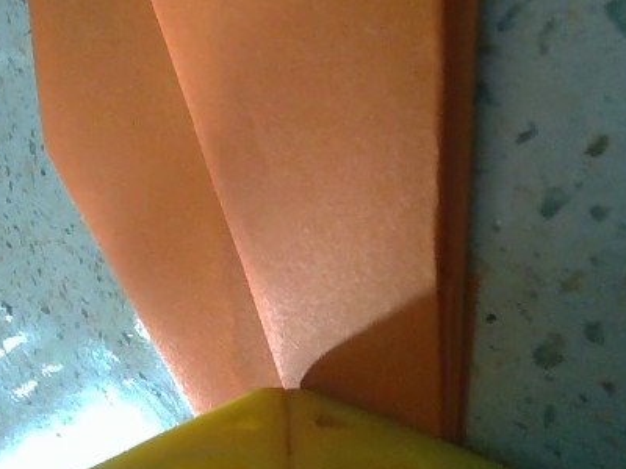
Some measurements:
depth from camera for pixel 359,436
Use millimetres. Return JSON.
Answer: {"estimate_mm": 76}
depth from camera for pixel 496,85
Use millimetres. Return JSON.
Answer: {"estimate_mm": 62}
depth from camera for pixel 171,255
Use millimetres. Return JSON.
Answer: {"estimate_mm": 106}
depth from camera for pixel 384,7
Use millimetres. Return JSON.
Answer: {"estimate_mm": 64}
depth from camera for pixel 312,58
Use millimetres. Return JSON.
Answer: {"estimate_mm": 72}
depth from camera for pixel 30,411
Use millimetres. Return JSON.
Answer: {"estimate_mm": 177}
